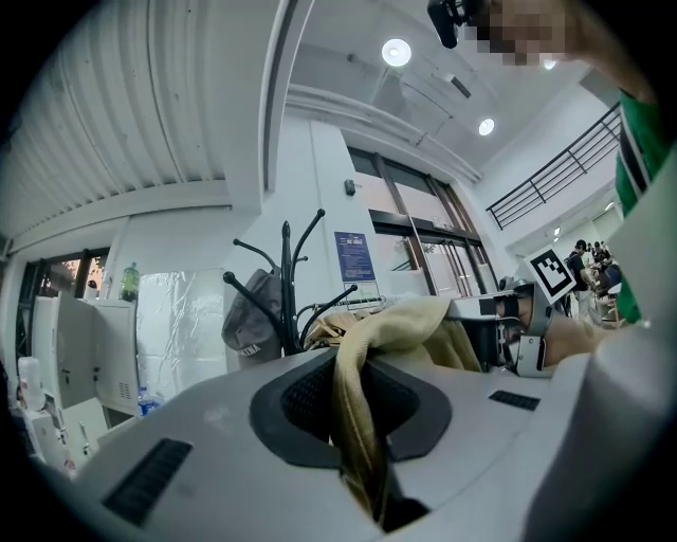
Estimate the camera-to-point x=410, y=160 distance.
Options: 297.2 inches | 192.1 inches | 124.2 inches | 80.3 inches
124.2 inches
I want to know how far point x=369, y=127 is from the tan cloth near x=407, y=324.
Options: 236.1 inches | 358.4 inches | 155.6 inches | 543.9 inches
155.6 inches
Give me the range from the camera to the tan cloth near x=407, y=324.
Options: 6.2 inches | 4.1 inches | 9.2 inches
4.1 inches
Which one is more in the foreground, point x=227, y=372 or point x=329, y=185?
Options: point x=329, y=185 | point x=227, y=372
point x=227, y=372
